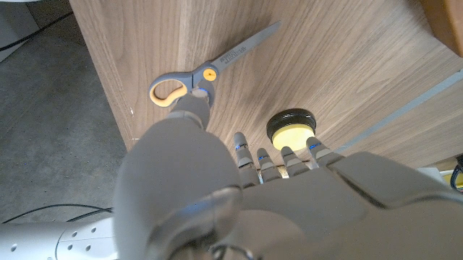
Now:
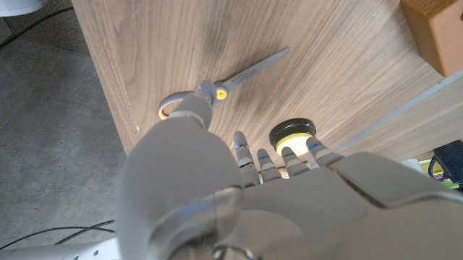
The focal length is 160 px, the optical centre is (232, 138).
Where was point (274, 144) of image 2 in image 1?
[271, 136]
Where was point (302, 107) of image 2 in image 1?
[300, 95]
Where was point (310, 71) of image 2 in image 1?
[306, 52]
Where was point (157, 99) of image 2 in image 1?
[148, 79]
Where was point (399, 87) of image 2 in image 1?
[410, 75]
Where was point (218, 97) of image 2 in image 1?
[208, 78]
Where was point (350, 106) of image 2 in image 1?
[354, 97]
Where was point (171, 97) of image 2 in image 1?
[162, 78]
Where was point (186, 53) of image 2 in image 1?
[172, 27]
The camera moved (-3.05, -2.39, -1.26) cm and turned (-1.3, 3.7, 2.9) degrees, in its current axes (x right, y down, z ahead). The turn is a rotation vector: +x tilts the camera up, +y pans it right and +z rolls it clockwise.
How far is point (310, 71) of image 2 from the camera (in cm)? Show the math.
In image 1: (306, 52)
Lens distortion: small, but non-square pixels can throw off triangulation
Depth ≈ 21.1 cm
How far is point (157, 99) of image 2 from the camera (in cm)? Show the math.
In image 1: (148, 79)
Lens distortion: small, but non-square pixels can throw off triangulation
Depth ≈ 23.4 cm
